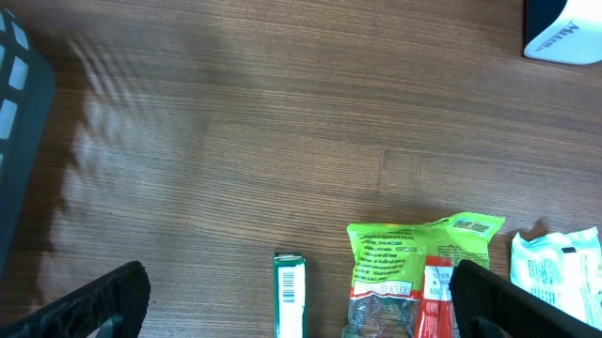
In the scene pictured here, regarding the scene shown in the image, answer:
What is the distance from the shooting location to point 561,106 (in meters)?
0.313

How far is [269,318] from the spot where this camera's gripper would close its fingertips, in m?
0.190

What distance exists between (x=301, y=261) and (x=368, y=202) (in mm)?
86

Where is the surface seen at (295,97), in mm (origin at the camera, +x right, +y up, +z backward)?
(-6, 68, -285)

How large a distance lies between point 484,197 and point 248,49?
266 millimetres

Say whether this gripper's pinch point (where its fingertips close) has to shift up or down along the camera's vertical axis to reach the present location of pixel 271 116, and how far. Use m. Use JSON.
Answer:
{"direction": "up", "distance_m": 0.082}

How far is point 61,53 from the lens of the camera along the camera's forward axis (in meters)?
0.269

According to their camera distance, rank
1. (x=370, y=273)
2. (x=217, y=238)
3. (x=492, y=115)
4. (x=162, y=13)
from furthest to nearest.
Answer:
(x=492, y=115), (x=162, y=13), (x=217, y=238), (x=370, y=273)

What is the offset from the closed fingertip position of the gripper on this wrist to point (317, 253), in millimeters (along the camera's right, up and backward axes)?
(15, -40, -174)

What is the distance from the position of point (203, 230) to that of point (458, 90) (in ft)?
0.910

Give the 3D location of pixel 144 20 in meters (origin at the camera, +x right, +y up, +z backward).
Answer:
(-0.146, 0.139, -0.280)

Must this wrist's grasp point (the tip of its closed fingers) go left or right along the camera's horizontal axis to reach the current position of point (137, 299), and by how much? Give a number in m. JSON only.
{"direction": "left", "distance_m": 0.047}

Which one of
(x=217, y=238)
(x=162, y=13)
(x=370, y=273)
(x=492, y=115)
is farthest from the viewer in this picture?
(x=492, y=115)

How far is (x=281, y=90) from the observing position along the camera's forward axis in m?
0.285

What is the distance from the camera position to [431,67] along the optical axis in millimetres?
303

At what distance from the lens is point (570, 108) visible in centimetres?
31.4

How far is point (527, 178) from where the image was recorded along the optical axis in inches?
11.76

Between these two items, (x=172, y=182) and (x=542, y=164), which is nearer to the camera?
(x=172, y=182)

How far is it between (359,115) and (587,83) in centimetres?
25.2

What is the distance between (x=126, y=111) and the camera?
26.8cm

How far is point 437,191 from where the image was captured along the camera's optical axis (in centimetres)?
28.8

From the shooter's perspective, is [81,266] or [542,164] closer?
[81,266]

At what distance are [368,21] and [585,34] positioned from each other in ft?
0.642

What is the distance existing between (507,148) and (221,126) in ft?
0.913

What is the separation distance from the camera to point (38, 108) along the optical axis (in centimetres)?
24.4

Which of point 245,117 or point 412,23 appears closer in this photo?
point 245,117

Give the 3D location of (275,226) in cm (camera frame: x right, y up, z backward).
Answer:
(-2.3, -5.0, -26.8)
